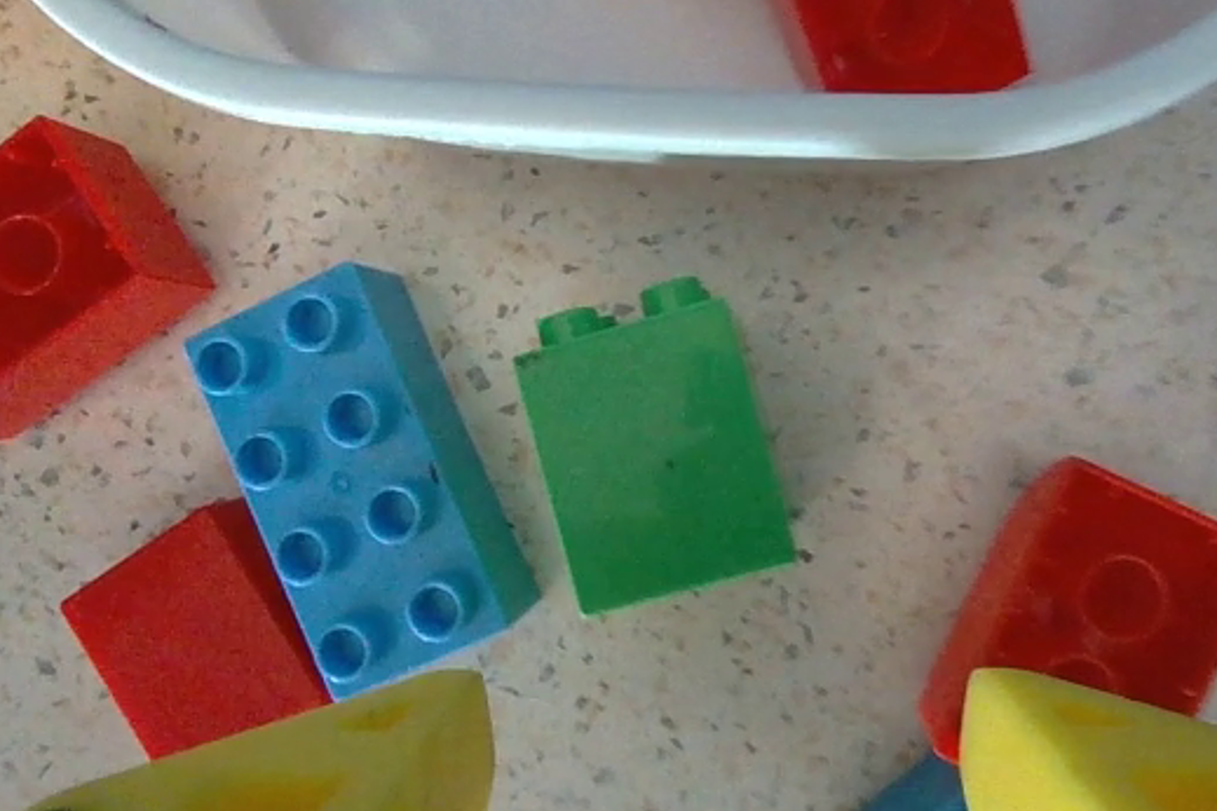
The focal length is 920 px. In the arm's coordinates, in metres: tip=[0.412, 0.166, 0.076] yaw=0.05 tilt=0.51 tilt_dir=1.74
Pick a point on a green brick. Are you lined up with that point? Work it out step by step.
Green brick: at (657, 448)
Spot straight below the gripper: (747, 594)
Gap right in the image ~ -0.011 m
Gap up in the image ~ 0.027 m
Image right, in the arm's axes = (cos(yaw), sin(yaw)) = (cos(0.05), sin(0.05)) = (0.999, 0.050)
Image up, in the arm's axes = (-sin(yaw), cos(yaw)) = (-0.050, 0.999)
Move = gap right * image right + gap up * image up = -0.011 * (0.999, 0.050) + 0.027 * (-0.050, 0.999) = (-0.012, 0.026) m
Target = tip + move = (0.412, 0.166) + (-0.012, 0.026) = (0.400, 0.192) m
Distance to move = sqrt((-0.012)**2 + 0.026**2) = 0.029 m
Lined up (within 0.02 m)? 0.029 >= 0.02, so no
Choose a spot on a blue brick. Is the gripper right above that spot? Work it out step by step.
Blue brick: at (357, 472)
Spot straight below the gripper: (747, 594)
Gap right in the image ~ -0.060 m
Gap up in the image ~ 0.023 m
Image right, in the arm's axes = (cos(yaw), sin(yaw)) = (cos(0.05), sin(0.05)) = (0.999, 0.050)
Image up, in the arm's axes = (-sin(yaw), cos(yaw)) = (-0.050, 0.999)
Move = gap right * image right + gap up * image up = -0.060 * (0.999, 0.050) + 0.023 * (-0.050, 0.999) = (-0.061, 0.020) m
Target = tip + move = (0.412, 0.166) + (-0.061, 0.020) = (0.351, 0.186) m
Distance to move = sqrt((-0.061)**2 + 0.020**2) = 0.064 m
Lined up (within 0.02 m)? 0.064 >= 0.02, so no
